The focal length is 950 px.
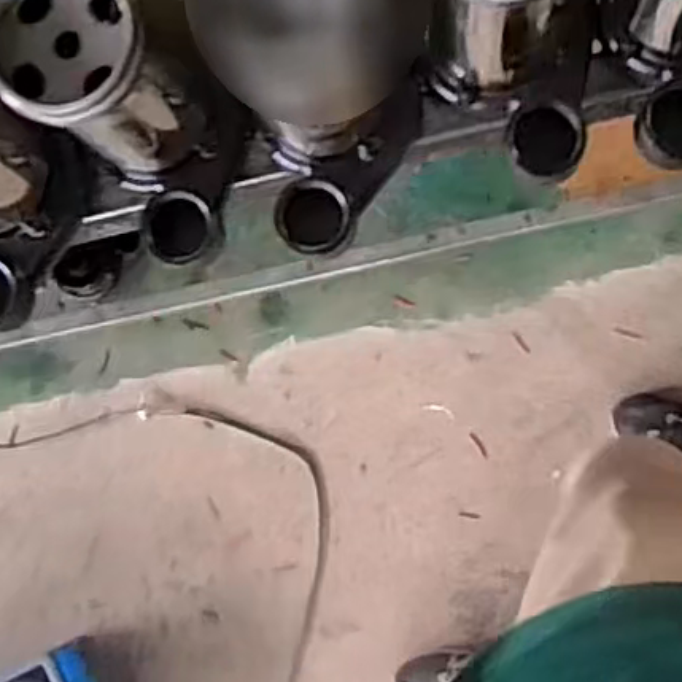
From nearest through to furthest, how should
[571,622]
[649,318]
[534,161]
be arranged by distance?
[571,622] → [534,161] → [649,318]

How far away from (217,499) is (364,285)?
1.343 feet

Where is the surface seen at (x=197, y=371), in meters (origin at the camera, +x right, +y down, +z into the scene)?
(-0.224, 0.048, 1.496)

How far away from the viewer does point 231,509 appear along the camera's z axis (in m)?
1.484

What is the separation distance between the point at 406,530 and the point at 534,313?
0.387 m

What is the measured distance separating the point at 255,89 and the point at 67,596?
1.157 m

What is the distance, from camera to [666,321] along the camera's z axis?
1.427 meters

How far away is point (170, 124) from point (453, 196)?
0.842m

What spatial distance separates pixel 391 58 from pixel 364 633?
104.6 cm

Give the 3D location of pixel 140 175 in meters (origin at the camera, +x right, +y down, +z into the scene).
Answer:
(-0.145, -0.119, 0.701)

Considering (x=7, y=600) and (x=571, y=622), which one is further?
(x=7, y=600)

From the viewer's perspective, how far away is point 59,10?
55.6 centimetres

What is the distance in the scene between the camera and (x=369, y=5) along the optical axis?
53.1 centimetres

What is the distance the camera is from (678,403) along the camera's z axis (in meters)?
1.362

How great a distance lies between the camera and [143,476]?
1503 millimetres

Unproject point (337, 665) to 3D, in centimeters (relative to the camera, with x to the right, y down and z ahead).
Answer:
(-0.5, 49.5, 142.1)

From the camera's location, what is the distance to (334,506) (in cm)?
147.0

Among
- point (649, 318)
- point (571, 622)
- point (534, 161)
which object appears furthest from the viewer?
point (649, 318)

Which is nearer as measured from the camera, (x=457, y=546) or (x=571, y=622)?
(x=571, y=622)

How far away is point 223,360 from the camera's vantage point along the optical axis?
150.0cm

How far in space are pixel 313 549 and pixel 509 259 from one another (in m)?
0.536

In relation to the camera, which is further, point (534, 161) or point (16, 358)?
point (16, 358)

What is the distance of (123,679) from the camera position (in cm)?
149.6
